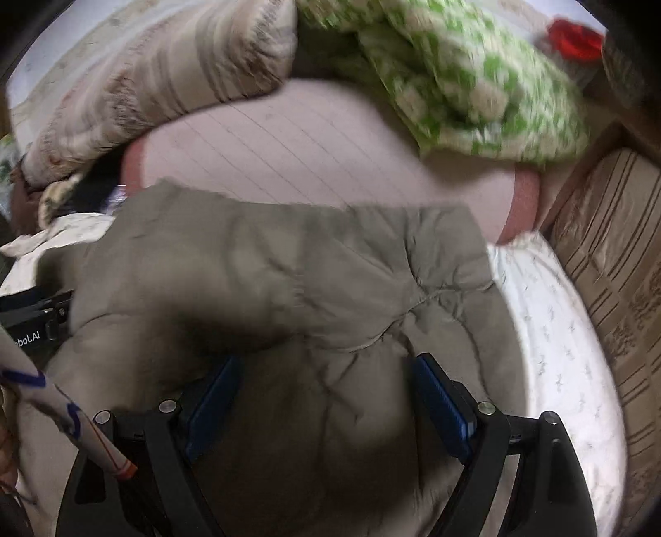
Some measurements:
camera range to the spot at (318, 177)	32.7 cm.
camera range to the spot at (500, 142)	20.6 cm.
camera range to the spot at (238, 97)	29.6 cm.
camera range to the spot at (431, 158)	30.3 cm.
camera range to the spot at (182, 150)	30.9 cm.
